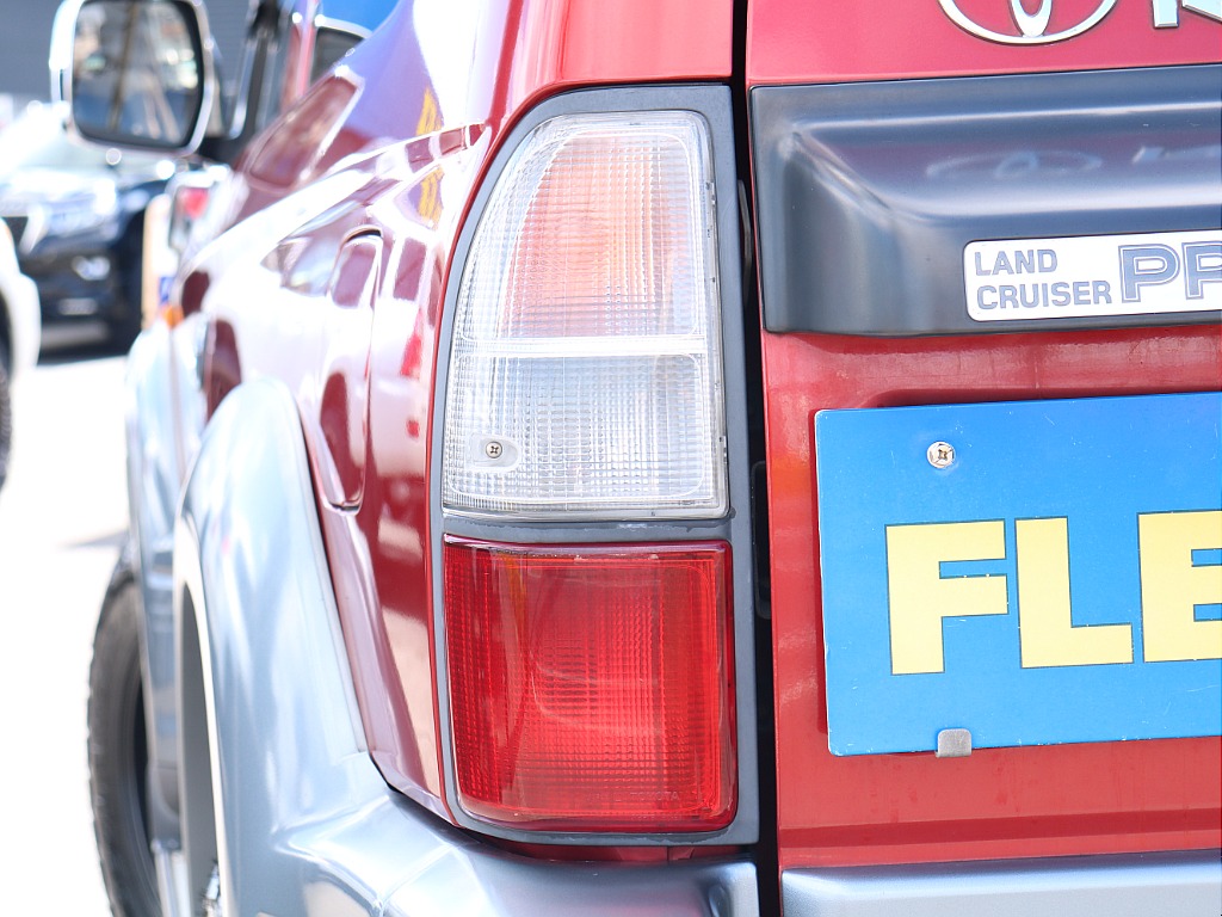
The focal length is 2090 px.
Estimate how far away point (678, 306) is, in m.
1.017
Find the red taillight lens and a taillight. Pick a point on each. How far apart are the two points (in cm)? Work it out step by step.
Red taillight lens: at (592, 684), depth ≈ 103.6 cm
Taillight: at (594, 493), depth ≈ 101.9 cm
Offset across the image ≈ 9.5 cm
Depth offset = 103.6 − 101.9 = 1.7 cm
Total distance = √(offset across the image² + depth offset²) = √(9.5² + 1.7²) = 9.7 cm
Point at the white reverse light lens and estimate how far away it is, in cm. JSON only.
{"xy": [593, 327], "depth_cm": 101.9}
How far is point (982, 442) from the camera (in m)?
1.011
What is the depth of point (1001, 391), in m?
1.018
